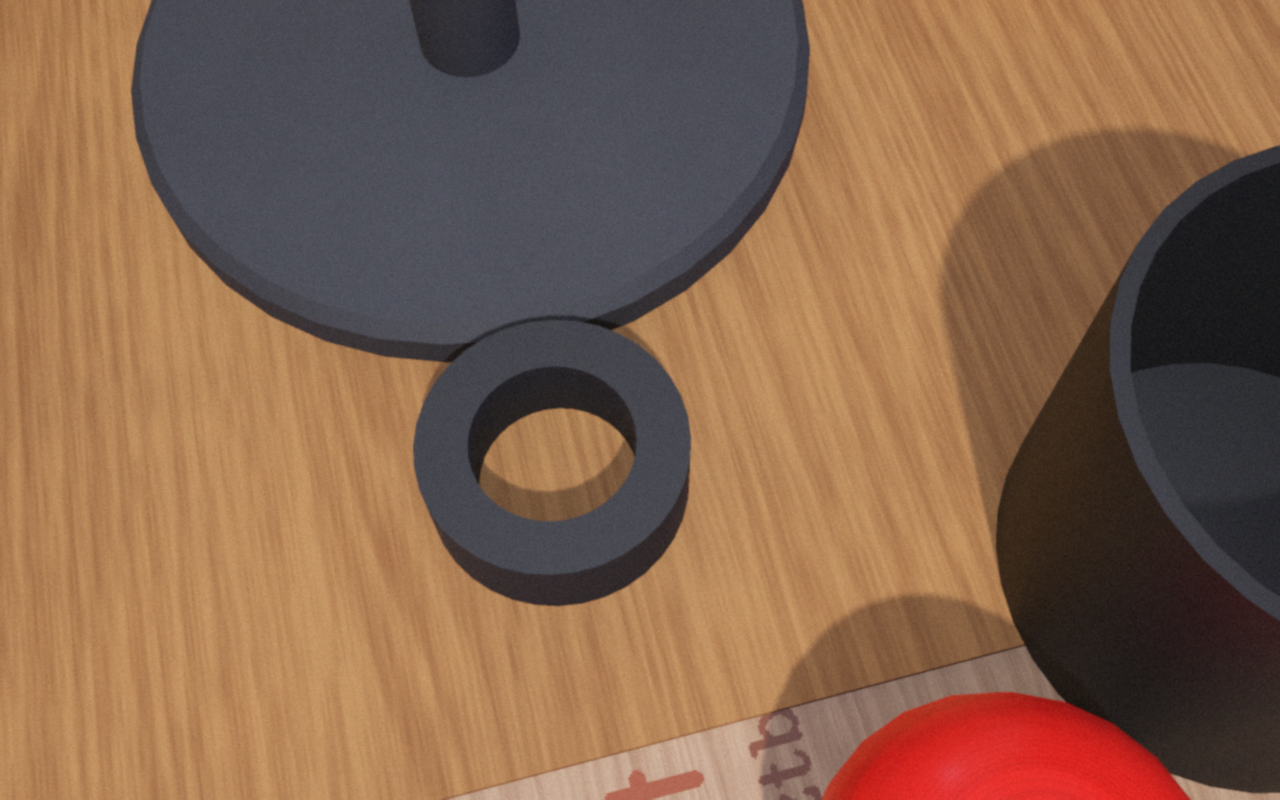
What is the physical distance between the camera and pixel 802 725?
10.04 inches

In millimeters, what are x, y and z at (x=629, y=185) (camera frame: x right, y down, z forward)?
(-2, -45, 289)

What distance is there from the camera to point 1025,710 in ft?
0.678

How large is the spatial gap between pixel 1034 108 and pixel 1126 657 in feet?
0.466

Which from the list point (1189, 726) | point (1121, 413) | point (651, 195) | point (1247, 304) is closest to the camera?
point (1121, 413)

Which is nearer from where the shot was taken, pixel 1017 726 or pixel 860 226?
pixel 1017 726

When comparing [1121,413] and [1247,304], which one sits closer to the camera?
[1121,413]

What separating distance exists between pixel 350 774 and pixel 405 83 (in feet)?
0.484

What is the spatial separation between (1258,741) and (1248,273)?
8.4cm

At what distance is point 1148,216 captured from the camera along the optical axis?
11.83 inches

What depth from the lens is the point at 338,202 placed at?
289 mm

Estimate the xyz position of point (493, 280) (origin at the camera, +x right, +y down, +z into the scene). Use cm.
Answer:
(-3.0, -2.4, 28.0)

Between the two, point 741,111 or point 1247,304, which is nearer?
point 1247,304

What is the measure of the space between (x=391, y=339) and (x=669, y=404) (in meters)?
0.060

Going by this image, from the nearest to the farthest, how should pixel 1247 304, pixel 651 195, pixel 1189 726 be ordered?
pixel 1189 726 → pixel 1247 304 → pixel 651 195

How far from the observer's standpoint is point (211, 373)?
11.31 inches

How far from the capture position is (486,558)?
0.248 metres

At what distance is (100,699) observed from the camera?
25.8 centimetres

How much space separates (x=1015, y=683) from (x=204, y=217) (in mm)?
189

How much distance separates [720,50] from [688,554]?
114mm

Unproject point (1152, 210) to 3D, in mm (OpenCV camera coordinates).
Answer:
(113, -42, 301)

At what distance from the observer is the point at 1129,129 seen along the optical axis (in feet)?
1.020

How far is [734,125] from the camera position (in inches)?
11.65
